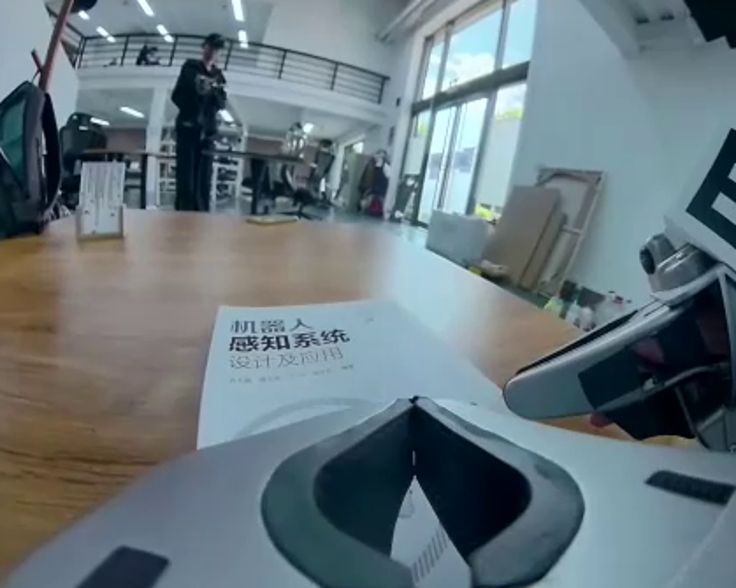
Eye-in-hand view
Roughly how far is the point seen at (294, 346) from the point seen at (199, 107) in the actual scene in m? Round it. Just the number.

2.1

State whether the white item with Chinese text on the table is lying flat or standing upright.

Lying flat

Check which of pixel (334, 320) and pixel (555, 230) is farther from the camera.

pixel (555, 230)

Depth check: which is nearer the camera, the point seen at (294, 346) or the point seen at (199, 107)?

point seen at (294, 346)

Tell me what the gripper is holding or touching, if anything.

The gripper doesn't appear to be holding anything, though its tips are close to the white printed item on the table.

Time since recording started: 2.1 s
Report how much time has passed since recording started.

2.1 s

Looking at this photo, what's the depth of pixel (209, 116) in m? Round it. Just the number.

1.5

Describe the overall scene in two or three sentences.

A wooden table fills the foreground, with a white printed item bearing Chinese text lying on it and a small upright sign farther back. Behind it is a bright, high-ceilinged workspace with a person in dark clothes standing, a railed upper level and tall windows. Flat panels and a frame lean against the white wall on the right.

